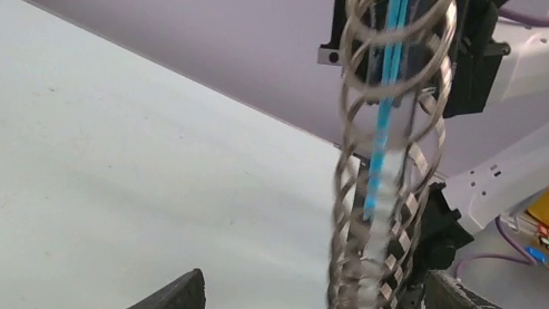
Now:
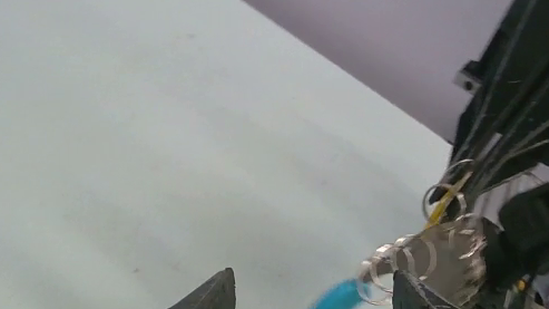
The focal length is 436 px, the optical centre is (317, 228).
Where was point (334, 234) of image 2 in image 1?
[254, 274]
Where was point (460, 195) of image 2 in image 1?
moved
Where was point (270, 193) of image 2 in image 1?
[180, 248]
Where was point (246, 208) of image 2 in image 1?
[160, 270]
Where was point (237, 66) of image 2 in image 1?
[112, 114]
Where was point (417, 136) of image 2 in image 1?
[309, 149]
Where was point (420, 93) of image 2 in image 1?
[303, 103]
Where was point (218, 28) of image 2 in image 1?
[81, 74]
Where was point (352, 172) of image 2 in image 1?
[256, 203]
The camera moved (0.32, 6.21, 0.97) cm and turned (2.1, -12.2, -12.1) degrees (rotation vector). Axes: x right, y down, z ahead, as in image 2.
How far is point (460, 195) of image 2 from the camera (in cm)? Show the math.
Match in image 1: it moved, so can't triangulate
Depth by eye ≈ 20.5 cm
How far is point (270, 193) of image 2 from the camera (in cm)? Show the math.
Match in image 1: (180, 248)
Lens distortion: small
Corrected for the turn = (180, 248) rotated by (-2.1, 12.2, 12.1) degrees = (274, 244)
Shift in y = 244 - 193 = 51 px
Pixels from centre = 244 - 228 = 16 px
Depth = (focal length · move down - pixels from centre · move ahead) / shift = (436 · 6.21 - 16 · 0.97) / 51 = (2707.56 - 15.52) / 51 = 2692.04 / 51 = 52.8 cm
